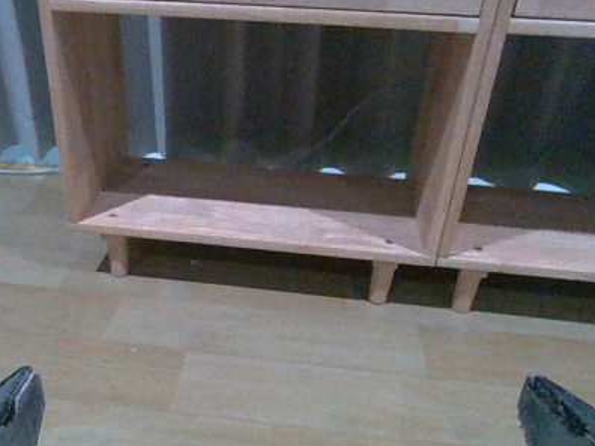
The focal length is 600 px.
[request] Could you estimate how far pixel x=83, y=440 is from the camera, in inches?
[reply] 27.4 inches
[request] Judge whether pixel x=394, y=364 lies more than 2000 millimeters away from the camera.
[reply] no
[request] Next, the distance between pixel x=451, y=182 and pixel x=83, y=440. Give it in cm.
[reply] 62.6 centimeters
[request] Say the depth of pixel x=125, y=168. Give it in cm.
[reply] 114.5 centimeters
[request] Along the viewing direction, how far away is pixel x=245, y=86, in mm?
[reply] 1113 millimeters
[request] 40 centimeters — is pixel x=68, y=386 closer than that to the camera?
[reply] no
